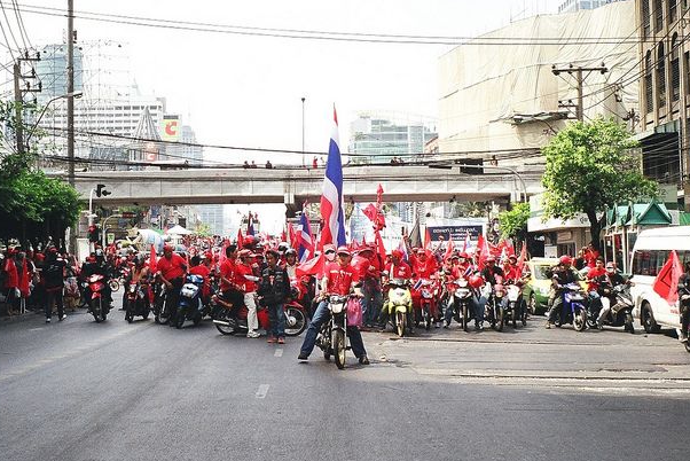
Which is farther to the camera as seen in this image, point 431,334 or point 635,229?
point 635,229

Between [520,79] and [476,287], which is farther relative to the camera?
[520,79]

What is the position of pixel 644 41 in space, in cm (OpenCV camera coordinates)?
(1447, -910, 4264)

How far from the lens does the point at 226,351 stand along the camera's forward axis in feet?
49.0

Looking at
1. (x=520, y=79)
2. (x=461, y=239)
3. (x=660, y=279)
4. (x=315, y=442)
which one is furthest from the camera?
(x=520, y=79)

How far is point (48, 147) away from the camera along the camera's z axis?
1104 inches

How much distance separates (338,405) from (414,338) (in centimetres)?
922

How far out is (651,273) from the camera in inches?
770

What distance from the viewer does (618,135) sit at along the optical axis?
32.7 meters

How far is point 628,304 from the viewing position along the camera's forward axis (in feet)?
67.2

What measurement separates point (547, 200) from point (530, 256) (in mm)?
18495

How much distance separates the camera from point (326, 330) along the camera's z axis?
1357 centimetres

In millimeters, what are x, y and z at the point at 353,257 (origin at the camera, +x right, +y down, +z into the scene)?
(140, 440, 14358)

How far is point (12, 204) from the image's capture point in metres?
23.8

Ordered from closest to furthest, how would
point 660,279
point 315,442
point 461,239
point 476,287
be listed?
point 315,442
point 660,279
point 476,287
point 461,239

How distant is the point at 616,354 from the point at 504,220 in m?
41.1

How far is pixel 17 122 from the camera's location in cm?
2518

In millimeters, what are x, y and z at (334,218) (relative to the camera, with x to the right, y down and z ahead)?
(-193, -213, 15579)

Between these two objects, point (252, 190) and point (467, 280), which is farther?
point (252, 190)

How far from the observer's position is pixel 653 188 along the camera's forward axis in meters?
34.2

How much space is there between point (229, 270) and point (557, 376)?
27.2 ft

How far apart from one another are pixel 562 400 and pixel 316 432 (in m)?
3.43

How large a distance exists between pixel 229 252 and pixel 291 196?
35961 mm
